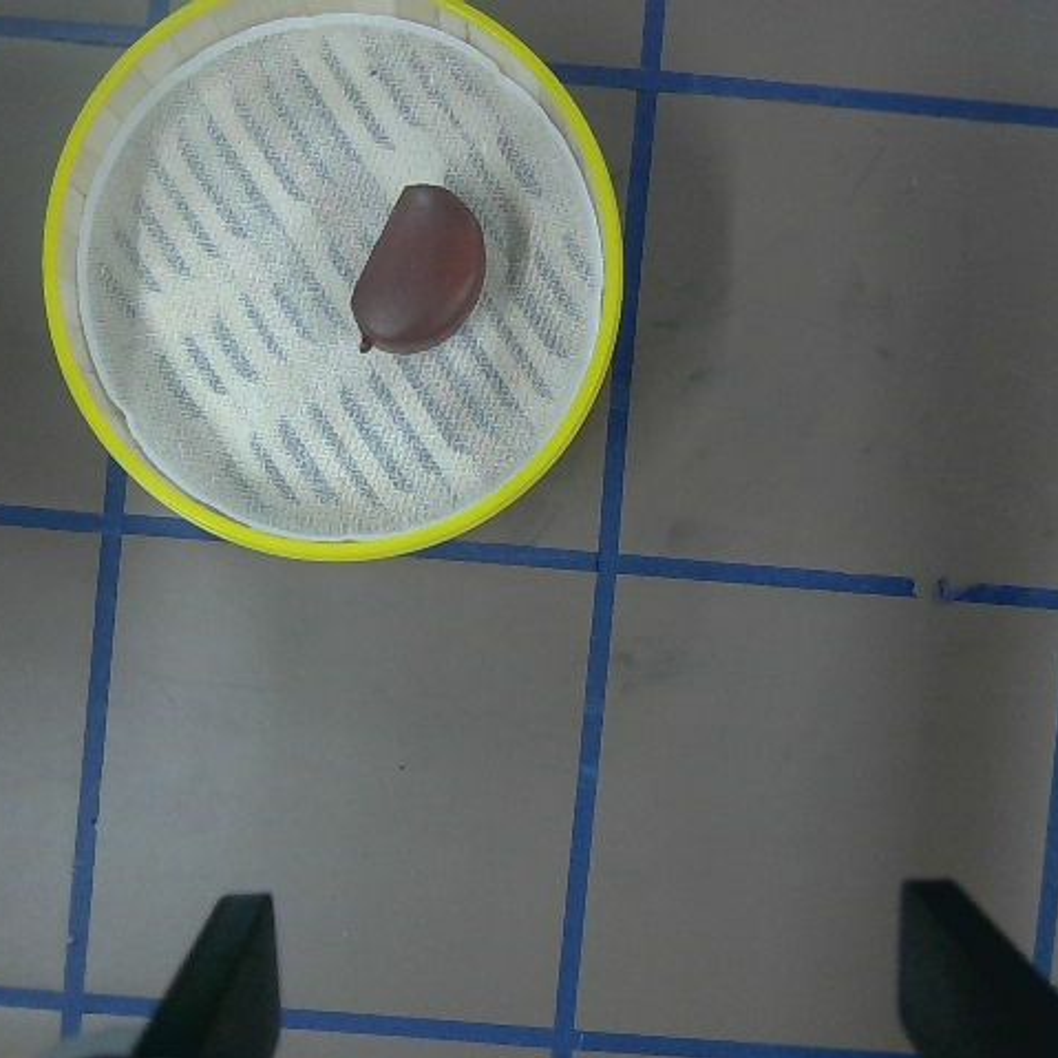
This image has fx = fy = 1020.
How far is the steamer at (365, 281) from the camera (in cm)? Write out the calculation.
Actual span ≈ 21.9 cm
Edges: (45, 281), (621, 281)
Span in pixels = 621 - 45 = 576 px
Depth = focal length × actual span / span in pixels = 1020 × 21.9 / 576 = 38.8 cm
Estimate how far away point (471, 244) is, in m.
0.403
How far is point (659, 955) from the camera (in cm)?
51.2
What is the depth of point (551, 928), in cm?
51.1
